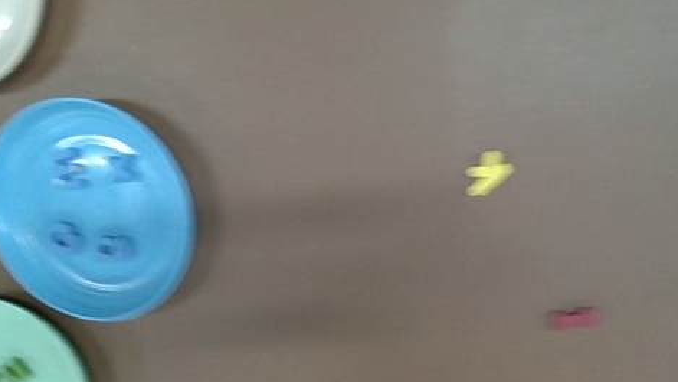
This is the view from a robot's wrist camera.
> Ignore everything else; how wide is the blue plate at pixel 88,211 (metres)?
Approx. 0.202m.
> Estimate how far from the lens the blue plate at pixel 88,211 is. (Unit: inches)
Approx. 20.0in.
